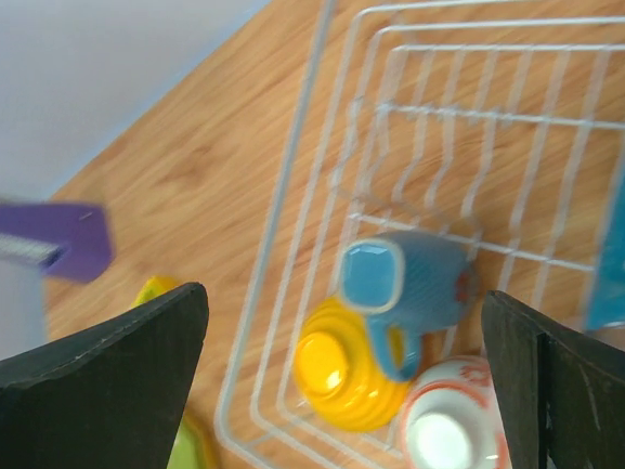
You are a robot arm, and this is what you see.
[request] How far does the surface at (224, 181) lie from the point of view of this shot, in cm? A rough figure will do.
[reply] 62 centimeters from the camera.
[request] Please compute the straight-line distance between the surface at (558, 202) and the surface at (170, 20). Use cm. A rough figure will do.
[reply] Somewhere around 53 centimeters.
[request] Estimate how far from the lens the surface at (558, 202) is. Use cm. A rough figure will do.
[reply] Depth: 36 centimeters.
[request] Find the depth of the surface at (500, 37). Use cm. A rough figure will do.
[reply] I'd say 41 centimeters.
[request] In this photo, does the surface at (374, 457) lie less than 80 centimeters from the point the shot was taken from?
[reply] Yes.
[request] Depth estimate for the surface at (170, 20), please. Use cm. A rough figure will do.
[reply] That's 63 centimeters.
